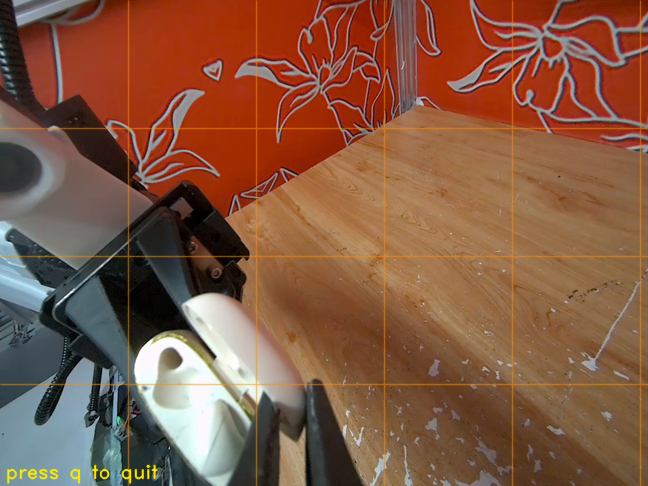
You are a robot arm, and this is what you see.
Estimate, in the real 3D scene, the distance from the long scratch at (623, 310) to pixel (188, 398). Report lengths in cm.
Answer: 44.1 cm
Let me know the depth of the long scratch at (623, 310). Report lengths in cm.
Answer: 35.0 cm
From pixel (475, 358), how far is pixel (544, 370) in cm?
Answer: 5.8 cm
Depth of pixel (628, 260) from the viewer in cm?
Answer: 38.7 cm
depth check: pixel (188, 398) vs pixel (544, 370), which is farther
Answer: Pixel (544, 370)
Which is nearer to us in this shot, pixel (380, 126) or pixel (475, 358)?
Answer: Pixel (475, 358)
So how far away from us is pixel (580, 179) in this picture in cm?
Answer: 49.4 cm
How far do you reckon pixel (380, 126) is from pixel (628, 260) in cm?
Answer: 53.6 cm
